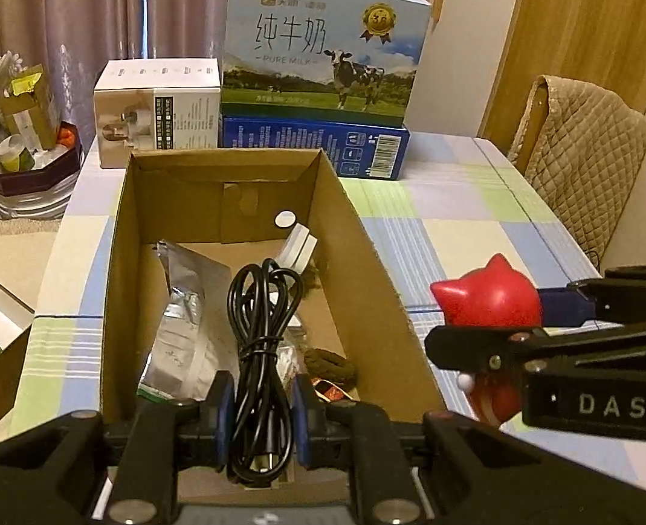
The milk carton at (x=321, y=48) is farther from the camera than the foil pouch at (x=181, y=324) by 238 millimetres.
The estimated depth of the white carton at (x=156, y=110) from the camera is 570 millimetres.
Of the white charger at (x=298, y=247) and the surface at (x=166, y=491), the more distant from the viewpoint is the white charger at (x=298, y=247).
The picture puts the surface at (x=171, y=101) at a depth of 568 millimetres.
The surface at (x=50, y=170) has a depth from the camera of 992 millimetres.
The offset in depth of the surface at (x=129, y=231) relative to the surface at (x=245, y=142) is -214 millimetres.
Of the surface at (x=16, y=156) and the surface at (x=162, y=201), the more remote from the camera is the surface at (x=16, y=156).
